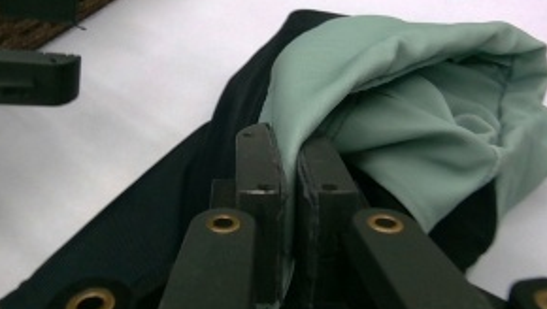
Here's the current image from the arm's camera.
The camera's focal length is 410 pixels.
[INFO] pixel column 527, row 66 distance from lens: 18.5 cm
[INFO] depth at the green cloth at pixel column 427, row 102: 15.7 cm
[INFO] lens-to-pixel column 412, row 48 distance: 13.3 cm
[INFO] the black cloth at pixel column 146, row 223/pixel column 46, row 138 farther from lens: pixel column 46, row 138
[INFO] range to pixel column 470, row 266: 20.0 cm
[INFO] pixel column 521, row 200 range from camera: 21.3 cm
[INFO] farther target (pixel column 180, row 198, pixel column 536, row 12): pixel column 536, row 12
[INFO] Euclidean distance the green cloth at pixel column 427, row 102 to the black cloth at pixel column 146, row 223: 14.9 cm
